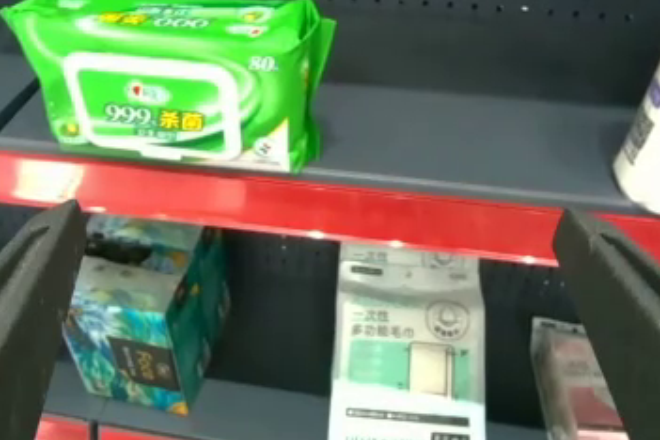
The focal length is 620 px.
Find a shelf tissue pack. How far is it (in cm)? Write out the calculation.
Location: (405, 410)
Opposite edges: (335, 354), (482, 363)
Apparent span = √((482 - 335)² + (363 - 354)²) = 147 px
Real span ≈ 15.7 cm
Depth = focal length · real span / apparent span = 620 · 15.7 / 147 = 66.2 cm
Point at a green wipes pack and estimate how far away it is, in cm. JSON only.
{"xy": [179, 76], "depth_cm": 36.7}
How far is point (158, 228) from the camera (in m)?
0.669
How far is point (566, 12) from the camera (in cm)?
58.0
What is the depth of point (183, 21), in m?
0.377
